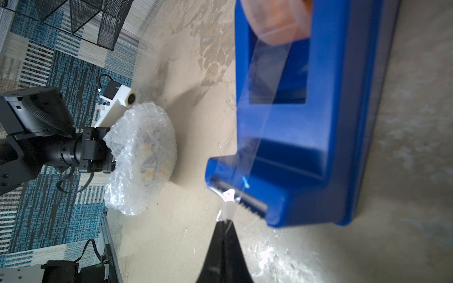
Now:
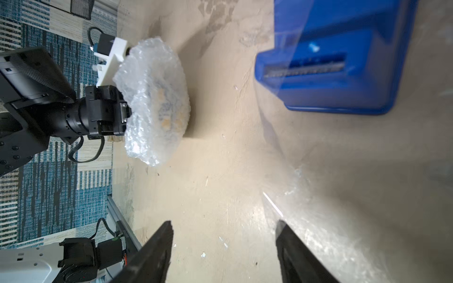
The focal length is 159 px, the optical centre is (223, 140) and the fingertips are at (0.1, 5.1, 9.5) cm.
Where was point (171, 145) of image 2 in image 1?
[150, 195]
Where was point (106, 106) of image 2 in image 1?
[100, 146]
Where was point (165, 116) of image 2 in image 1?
[149, 168]
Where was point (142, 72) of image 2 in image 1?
[132, 132]
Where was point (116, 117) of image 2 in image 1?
[108, 156]
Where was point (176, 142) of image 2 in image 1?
[157, 191]
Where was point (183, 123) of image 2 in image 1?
[168, 171]
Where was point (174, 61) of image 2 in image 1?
[164, 122]
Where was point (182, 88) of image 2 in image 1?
[170, 142]
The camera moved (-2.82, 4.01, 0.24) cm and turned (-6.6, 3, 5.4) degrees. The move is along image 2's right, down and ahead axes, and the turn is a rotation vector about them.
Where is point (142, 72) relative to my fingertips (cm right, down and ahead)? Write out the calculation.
Same point in image 1: (132, 132)
Lens distortion: small, but non-square pixels can throw off triangulation
Depth by eye: about 14.6 cm
Right of the camera: about -7.5 cm
Down from the camera: about -5.9 cm
Offset = (right, down, depth) - fingertips = (-7.5, -5.9, 14.6) - (0.1, 5.1, 9.5) = (-7.6, -11.0, 5.1) cm
Between the fingers? no
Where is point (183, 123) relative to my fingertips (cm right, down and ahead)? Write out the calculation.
Same point in image 1: (168, 171)
Lens distortion: small, but non-square pixels can throw off triangulation
Depth by eye: about 19.7 cm
Right of the camera = (x - centre x) * depth / focal length = (183 - 223) * 19.7 / 159 = -5.0 cm
Down from the camera = (y - centre y) * depth / focal length = (123 - 140) * 19.7 / 159 = -2.1 cm
Offset = (right, down, depth) - fingertips = (-5.0, -2.1, 19.7) - (0.1, 5.1, 9.5) = (-5.1, -7.2, 10.2) cm
Between the fingers? no
